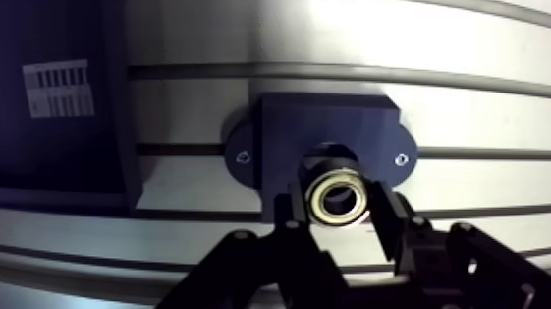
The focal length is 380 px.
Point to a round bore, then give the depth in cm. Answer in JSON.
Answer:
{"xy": [328, 155], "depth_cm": 18.9}

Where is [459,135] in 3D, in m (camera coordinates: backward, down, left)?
(-0.228, -0.013, -0.121)

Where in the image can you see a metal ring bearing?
[338,197]

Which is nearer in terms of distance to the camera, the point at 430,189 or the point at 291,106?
the point at 291,106

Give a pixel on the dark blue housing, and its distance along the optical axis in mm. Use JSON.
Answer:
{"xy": [281, 129], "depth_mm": 200}

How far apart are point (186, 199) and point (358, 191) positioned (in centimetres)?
12.3

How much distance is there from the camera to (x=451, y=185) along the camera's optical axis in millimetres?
245

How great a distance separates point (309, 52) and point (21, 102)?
0.187 meters

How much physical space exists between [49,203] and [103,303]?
0.367ft

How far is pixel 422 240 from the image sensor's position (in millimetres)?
120

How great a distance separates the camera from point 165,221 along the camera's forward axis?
10.04 inches

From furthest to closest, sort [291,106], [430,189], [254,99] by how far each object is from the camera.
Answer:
1. [430,189]
2. [254,99]
3. [291,106]

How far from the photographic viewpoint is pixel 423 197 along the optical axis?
0.249 meters

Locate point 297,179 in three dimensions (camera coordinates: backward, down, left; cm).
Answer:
(-21.2, 1.4, -1.2)

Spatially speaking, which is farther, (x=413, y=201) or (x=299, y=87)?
(x=413, y=201)

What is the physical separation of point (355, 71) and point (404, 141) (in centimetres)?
5.2

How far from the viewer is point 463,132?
0.227m

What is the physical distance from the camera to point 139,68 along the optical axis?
0.213 metres

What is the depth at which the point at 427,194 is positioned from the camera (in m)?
0.248

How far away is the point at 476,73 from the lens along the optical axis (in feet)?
0.686
